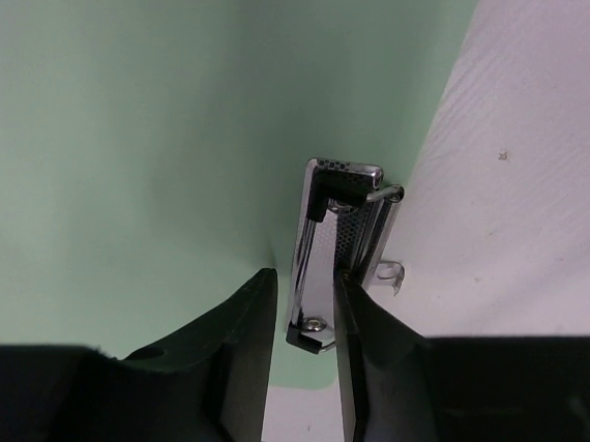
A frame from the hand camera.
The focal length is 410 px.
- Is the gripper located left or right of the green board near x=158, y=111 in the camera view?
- Right
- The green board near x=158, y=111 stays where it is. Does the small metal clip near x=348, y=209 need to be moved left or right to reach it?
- Left
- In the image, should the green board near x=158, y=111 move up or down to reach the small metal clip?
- Down
